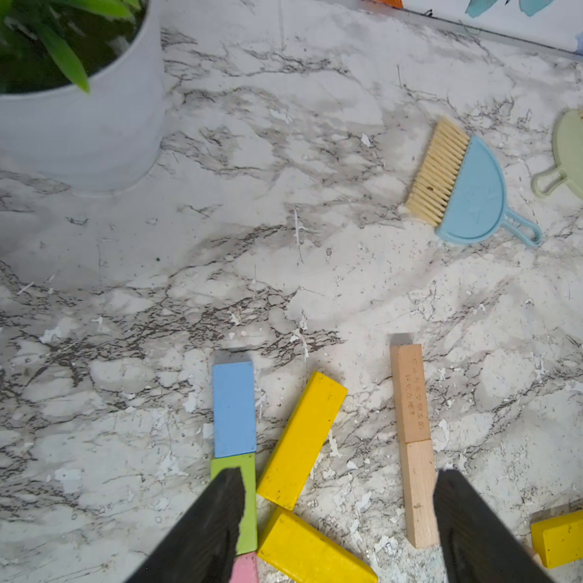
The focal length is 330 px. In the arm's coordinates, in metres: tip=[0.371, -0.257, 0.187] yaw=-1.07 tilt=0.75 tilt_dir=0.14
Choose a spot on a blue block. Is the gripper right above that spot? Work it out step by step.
Blue block: at (233, 408)
Spot straight below the gripper: (267, 416)
Error right in the image: about -0.026 m
Error up in the image: about 0.006 m
Image right, in the arm's axes = (cos(yaw), sin(yaw)) = (cos(-1.07), sin(-1.07)) = (0.480, -0.877)
Image up, in the arm's axes = (-sin(yaw), cos(yaw)) = (0.877, 0.480)
Move = error right * image right + error up * image up = -0.026 * (0.480, -0.877) + 0.006 * (0.877, 0.480) = (-0.007, 0.026) m
Target = tip + move = (0.371, -0.257) + (-0.007, 0.026) = (0.364, -0.231) m
Distance to move = sqrt((-0.007)^2 + 0.026^2) = 0.027 m
Lined up (within 0.02 m)? 0.027 >= 0.02, so no
